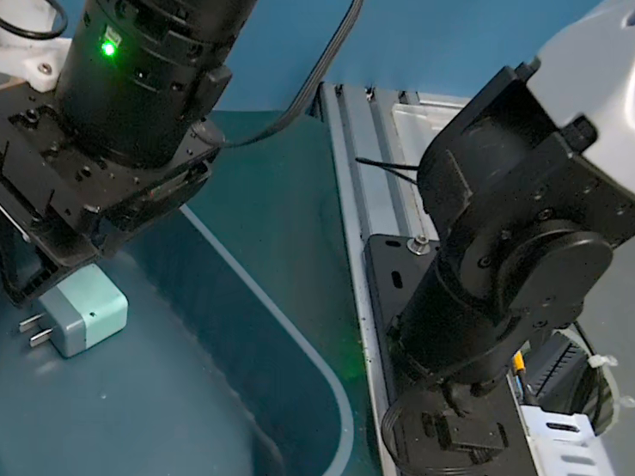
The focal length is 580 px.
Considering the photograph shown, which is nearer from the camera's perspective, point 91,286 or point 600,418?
point 91,286

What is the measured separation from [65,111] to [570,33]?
0.681 ft

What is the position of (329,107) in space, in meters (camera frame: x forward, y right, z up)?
(0.559, 0.003, 0.103)

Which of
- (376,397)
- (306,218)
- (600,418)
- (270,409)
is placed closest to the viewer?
(270,409)

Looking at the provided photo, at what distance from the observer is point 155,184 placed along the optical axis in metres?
0.23

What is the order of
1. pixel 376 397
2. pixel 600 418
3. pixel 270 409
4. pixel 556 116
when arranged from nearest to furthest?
pixel 556 116, pixel 270 409, pixel 376 397, pixel 600 418

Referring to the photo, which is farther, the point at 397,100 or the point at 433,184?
the point at 397,100

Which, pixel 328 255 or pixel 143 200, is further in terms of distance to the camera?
pixel 328 255

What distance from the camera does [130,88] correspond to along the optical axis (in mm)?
211

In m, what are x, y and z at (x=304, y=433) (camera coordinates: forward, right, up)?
(0.289, -0.007, -0.090)

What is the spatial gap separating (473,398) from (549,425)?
54 mm

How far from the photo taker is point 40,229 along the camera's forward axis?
8.65 inches

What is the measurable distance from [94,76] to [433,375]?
0.23 m

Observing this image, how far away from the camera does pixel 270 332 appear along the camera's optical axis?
0.973ft

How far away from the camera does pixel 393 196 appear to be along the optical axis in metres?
0.49

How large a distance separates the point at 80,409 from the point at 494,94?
0.795 ft

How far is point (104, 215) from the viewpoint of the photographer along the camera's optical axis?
215 millimetres

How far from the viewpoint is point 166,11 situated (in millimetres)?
196

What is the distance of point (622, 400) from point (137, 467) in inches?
11.37

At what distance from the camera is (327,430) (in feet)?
0.90

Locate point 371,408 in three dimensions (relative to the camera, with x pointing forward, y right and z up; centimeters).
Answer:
(35.1, 2.9, -9.3)

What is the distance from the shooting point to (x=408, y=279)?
41.7cm

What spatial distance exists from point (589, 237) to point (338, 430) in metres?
0.12
